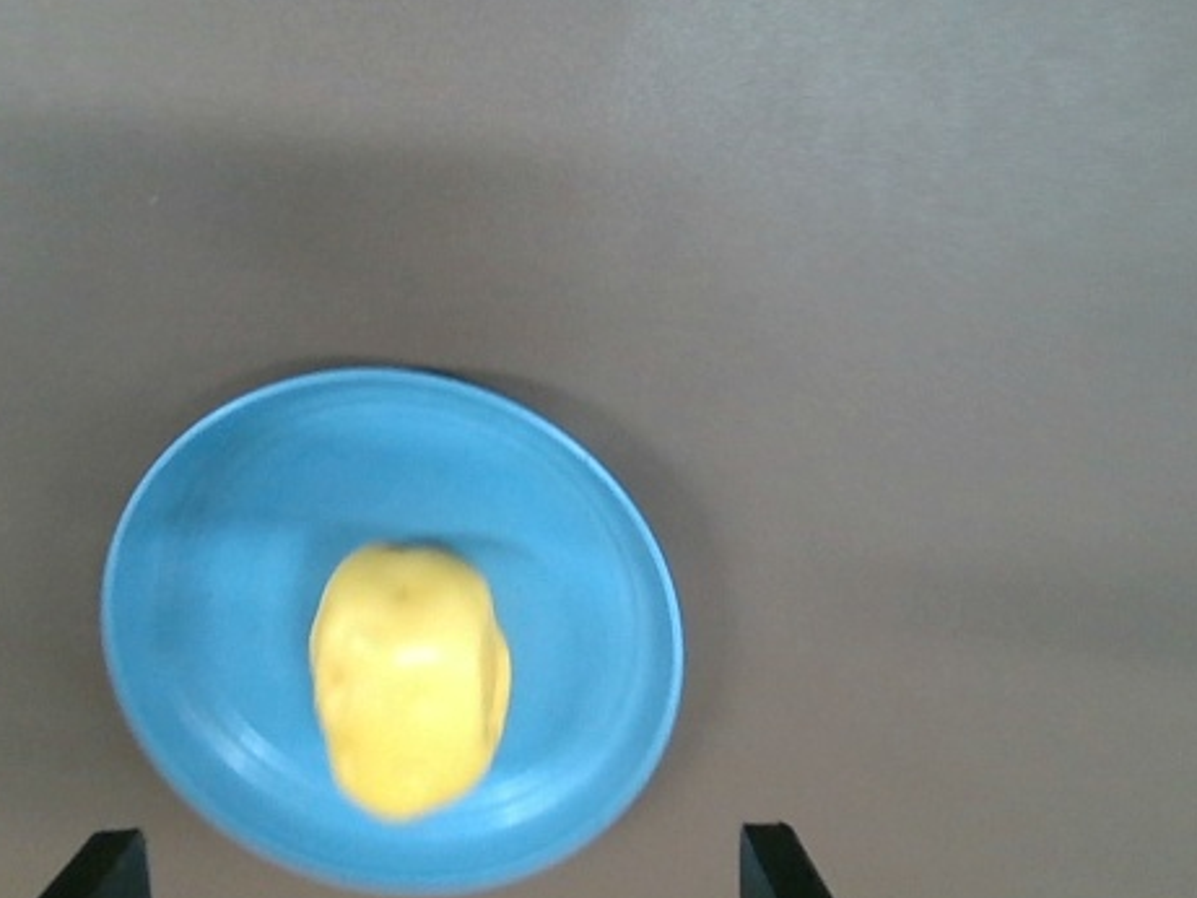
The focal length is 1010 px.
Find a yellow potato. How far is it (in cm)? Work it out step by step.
Pixel: (414, 678)
Endpoints: (410, 548), (410, 818)
Span in the image = 818 − 548 = 270 px
Physical span ≈ 9.0 cm
Distance = focal length × physical span / span in the image = 1010 × 9.0 / 270 = 33.7 cm
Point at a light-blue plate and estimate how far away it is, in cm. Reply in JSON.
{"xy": [193, 639], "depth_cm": 36.3}
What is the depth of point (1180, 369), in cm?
30.5
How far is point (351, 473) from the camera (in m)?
0.338
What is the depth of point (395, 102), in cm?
30.2
